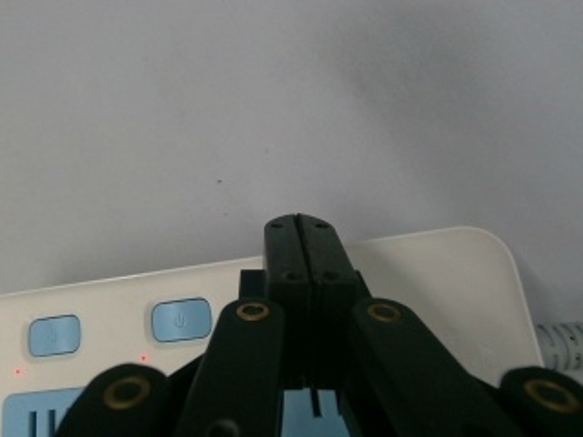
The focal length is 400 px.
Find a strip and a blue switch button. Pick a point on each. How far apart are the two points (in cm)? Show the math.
Strip: at (432, 281), depth: about 10.4 cm
Blue switch button: at (179, 321), depth: about 11.5 cm
Gap in the image plane: about 7.0 cm
Depth gap = 11.5 - 10.4 = 1.1 cm
Distance = sqrt(gap in the image plane^2 + depth gap^2) = sqrt(7.0^2 + 1.1^2) = 7.1 cm
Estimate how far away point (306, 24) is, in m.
0.160
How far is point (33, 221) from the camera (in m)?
0.167
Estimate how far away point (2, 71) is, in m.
0.190
